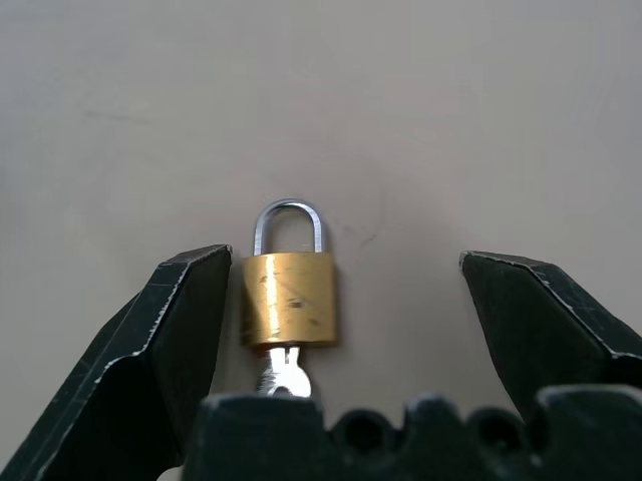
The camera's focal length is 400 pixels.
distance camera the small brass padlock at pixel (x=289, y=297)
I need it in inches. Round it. 4 in
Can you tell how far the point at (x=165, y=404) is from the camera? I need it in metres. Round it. 0.06 m
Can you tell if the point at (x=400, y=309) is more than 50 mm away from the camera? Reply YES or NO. YES
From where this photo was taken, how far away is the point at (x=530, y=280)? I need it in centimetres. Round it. 7 cm
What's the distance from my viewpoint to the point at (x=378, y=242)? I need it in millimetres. 108 mm
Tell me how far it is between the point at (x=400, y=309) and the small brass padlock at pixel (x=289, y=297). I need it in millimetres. 29 mm
